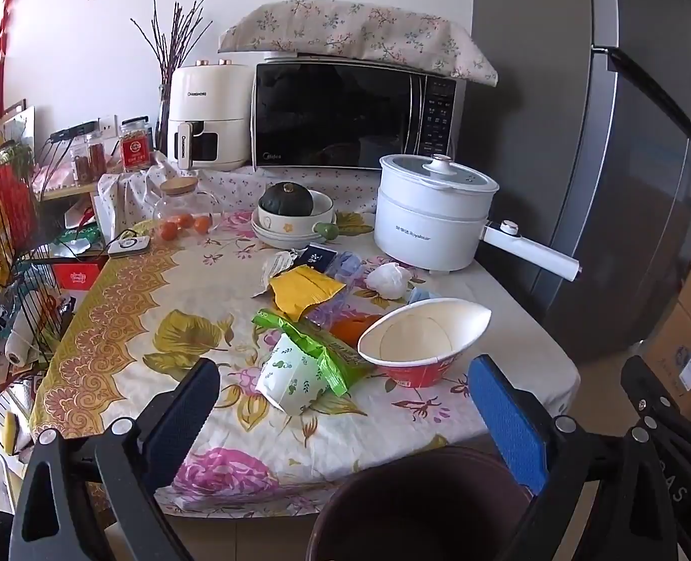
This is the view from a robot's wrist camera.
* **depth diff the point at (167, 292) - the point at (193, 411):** 36.7 cm
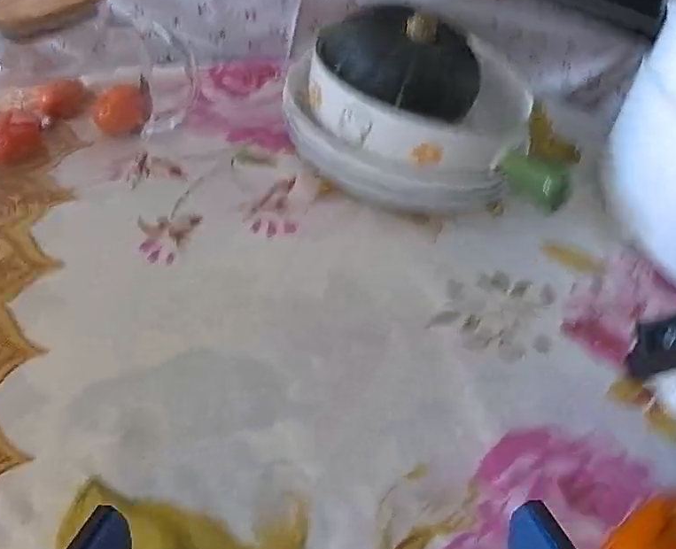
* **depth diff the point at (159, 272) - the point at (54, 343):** 4.1 cm
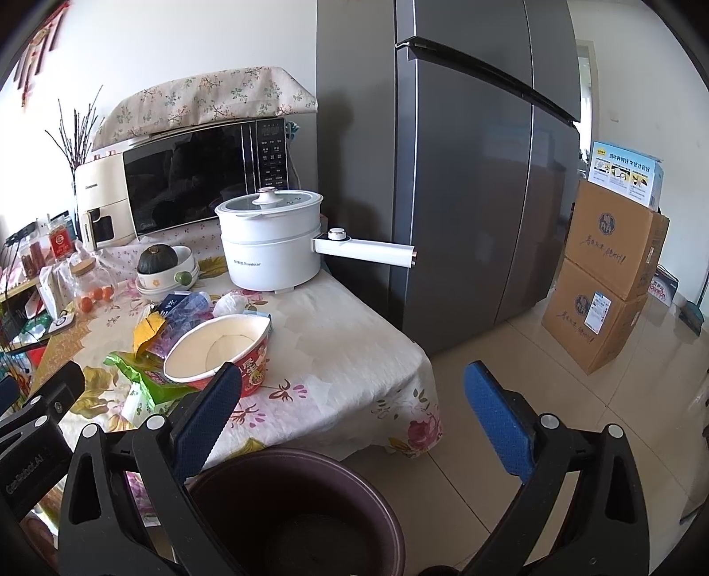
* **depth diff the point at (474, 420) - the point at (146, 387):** 37.0 cm
